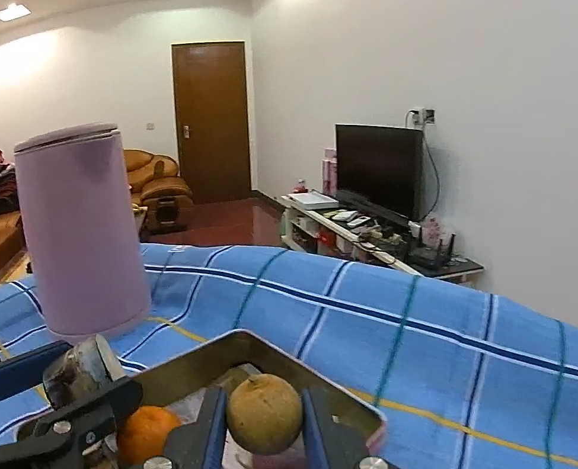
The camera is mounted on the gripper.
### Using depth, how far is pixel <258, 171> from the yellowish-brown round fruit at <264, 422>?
Somewhere around 4.47 metres.

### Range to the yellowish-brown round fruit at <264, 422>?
The depth is 0.10 metres.

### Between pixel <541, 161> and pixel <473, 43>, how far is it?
Best guess: 0.60 metres.

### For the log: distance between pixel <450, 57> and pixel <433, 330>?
~1.61 metres

